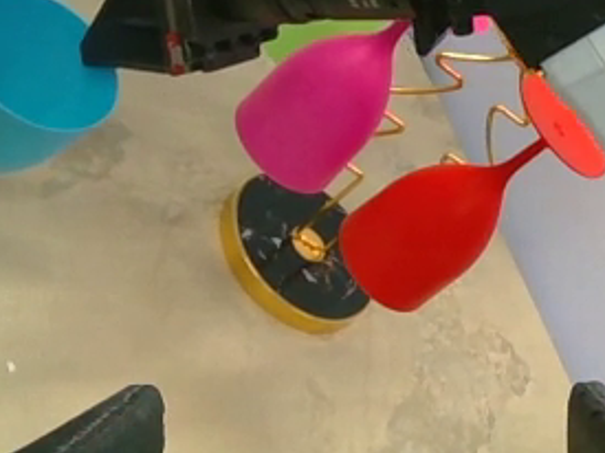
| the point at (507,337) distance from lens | 91 centimeters. |
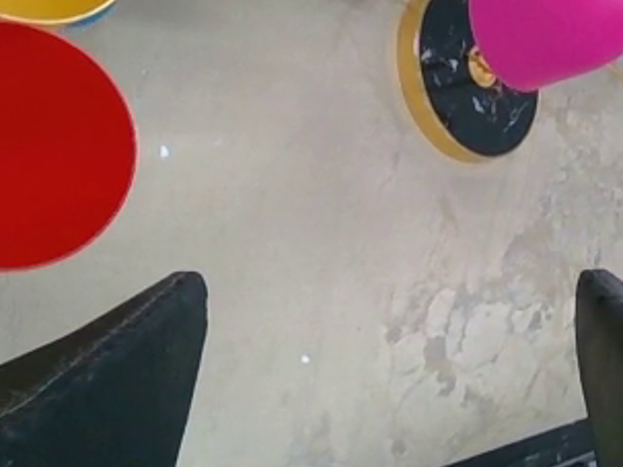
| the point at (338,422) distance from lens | 56 centimeters. |
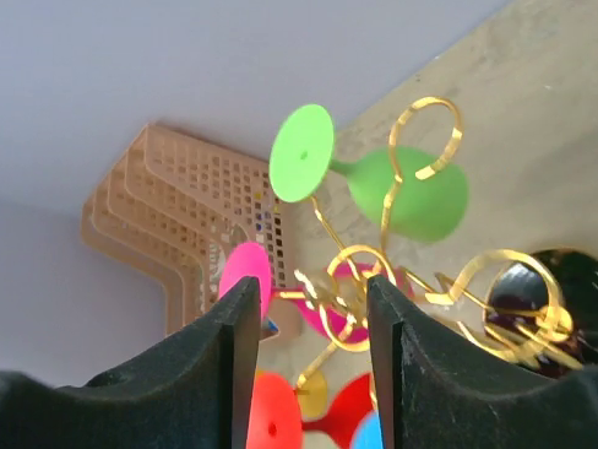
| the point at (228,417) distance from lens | 9 centimeters. |
